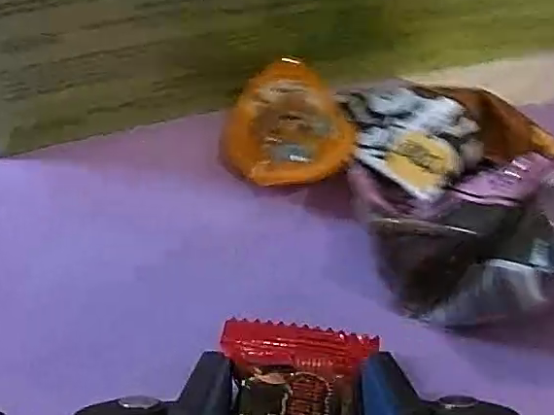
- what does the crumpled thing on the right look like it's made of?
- It looks like thin, shiny plastic or foil wrapping.
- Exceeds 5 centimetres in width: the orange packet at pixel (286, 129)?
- No.
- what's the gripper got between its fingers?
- There's a shiny packet with a zigzag edge between the fingers.
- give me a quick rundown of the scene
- A gripper at the bottom edge has a red-topped packet between its fingers, over a purple surface. Farther back there's a rounded orange item and a crumpled multicoloured wrapper on the right. A greenish streaked surface runs along the top, and the image is fairly blurry.
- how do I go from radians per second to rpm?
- Multiply by 60 and divide by 2π, so about 9.55 rpm per rad/s.
